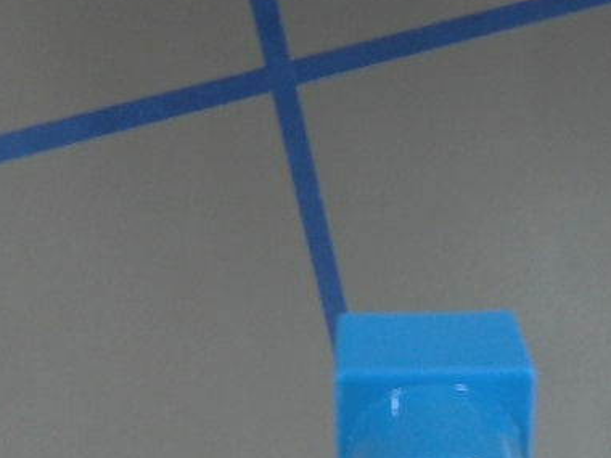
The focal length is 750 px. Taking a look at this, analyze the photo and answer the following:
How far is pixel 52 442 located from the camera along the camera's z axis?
32.5cm

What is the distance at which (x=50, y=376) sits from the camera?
316 mm

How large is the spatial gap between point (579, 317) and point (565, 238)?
42mm

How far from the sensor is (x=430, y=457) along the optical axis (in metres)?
0.121

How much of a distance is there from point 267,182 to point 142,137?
52 mm

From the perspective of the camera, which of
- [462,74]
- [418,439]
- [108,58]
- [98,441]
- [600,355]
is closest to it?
[418,439]

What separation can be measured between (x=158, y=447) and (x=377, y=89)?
17.9 centimetres

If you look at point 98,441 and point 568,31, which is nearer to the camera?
point 568,31

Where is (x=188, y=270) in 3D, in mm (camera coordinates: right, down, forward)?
(-47, 17, 313)

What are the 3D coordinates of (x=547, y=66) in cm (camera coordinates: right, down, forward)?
(10.3, -6.9, 30.9)

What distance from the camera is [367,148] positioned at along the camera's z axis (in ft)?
1.002

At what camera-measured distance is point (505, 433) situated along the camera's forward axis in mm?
129

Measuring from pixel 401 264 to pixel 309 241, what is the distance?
1.66 inches

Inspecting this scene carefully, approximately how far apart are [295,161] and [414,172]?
0.167 feet

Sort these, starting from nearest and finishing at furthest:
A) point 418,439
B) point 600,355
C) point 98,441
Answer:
point 418,439, point 98,441, point 600,355

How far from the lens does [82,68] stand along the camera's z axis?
279 mm

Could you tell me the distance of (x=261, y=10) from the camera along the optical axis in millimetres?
283

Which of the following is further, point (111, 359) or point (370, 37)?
point (111, 359)

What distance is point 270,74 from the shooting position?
292mm

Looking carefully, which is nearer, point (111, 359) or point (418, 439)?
point (418, 439)

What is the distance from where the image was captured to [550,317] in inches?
13.69

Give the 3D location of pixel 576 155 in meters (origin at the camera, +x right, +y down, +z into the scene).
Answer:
(0.121, -0.033, 0.324)

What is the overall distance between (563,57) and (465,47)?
4.6cm
